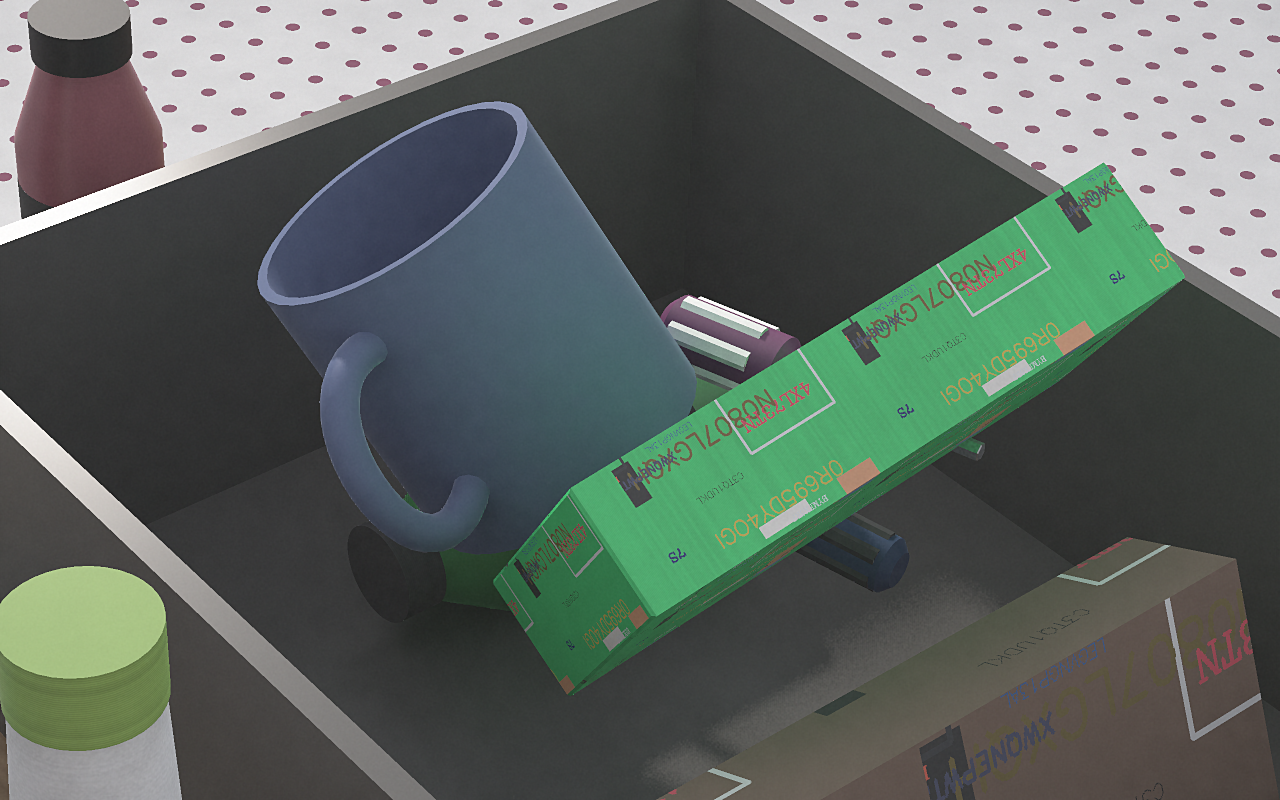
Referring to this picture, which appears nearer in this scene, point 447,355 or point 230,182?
point 447,355

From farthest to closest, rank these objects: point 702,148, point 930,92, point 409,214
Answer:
point 930,92, point 702,148, point 409,214

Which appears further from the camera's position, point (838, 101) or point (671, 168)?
point (671, 168)

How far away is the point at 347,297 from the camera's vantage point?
751 mm

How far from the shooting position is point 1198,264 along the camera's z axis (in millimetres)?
2554

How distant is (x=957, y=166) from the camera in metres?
0.880

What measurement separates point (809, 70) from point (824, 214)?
0.048 metres

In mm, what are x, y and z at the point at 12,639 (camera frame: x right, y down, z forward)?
(-109, 42, 517)

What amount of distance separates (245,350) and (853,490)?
25.5 centimetres

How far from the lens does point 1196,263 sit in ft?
8.384

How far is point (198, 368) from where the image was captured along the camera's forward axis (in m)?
0.884

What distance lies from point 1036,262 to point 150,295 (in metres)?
0.267

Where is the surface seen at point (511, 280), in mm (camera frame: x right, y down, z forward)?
(-33, -30, 757)

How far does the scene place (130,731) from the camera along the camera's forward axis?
522 mm

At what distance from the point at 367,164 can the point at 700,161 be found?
18.9cm

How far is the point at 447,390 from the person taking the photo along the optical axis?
0.763 metres

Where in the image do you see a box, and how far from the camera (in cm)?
[831, 428], 70.8 cm

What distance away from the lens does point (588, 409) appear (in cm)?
77.4
